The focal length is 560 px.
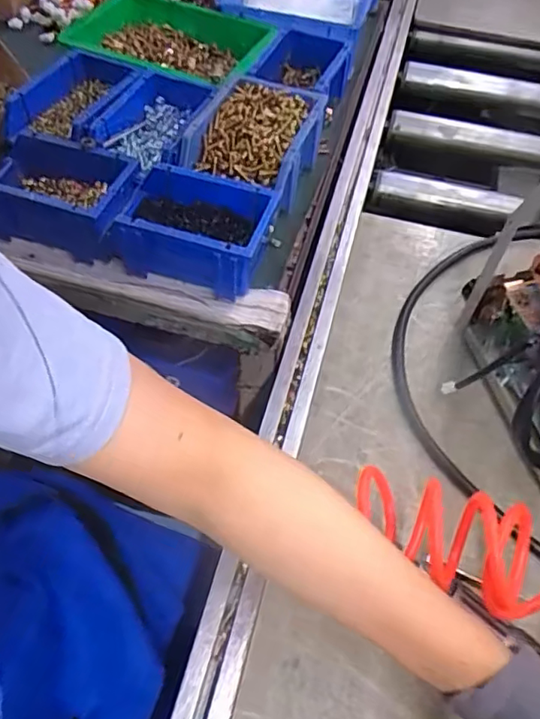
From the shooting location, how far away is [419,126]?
852 millimetres

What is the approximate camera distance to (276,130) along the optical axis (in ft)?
2.067

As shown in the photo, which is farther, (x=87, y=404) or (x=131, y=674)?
(x=131, y=674)

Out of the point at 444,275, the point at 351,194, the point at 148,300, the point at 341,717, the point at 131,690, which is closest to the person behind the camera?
the point at 341,717

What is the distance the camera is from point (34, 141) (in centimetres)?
60.6

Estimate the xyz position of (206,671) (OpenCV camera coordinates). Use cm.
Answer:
(-4.7, 23.0, 41.5)

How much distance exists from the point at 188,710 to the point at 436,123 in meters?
0.808

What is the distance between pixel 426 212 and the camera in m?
0.773

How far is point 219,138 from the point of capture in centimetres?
63.7

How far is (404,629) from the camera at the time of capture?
31.8 centimetres

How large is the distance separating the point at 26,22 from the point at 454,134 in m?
0.692

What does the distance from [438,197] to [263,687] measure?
618 millimetres

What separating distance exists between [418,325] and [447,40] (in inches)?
27.97

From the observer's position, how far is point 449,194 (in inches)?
29.60

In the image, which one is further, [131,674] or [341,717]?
[131,674]

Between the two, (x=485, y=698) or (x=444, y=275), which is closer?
(x=485, y=698)

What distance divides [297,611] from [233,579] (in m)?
0.056

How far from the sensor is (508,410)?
530 mm

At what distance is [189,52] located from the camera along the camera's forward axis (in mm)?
818

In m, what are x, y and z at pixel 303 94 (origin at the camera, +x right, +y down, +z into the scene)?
(0.039, -0.316, 0.671)

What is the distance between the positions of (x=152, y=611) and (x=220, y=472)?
0.247m

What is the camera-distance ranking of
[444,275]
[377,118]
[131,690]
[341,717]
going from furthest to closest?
[377,118] > [444,275] > [131,690] > [341,717]

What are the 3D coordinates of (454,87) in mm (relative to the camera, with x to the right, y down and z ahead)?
(309, -455, 943)
